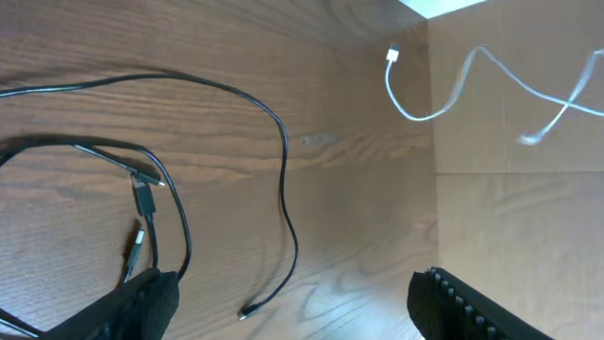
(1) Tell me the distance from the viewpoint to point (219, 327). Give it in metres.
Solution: Somewhere near 0.388 metres.
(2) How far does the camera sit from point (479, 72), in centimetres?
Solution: 82.1 centimetres or so.
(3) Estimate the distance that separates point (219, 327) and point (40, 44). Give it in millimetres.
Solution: Around 328 millimetres.
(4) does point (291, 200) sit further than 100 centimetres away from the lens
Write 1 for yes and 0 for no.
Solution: 0
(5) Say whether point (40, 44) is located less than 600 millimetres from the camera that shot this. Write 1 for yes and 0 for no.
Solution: 1
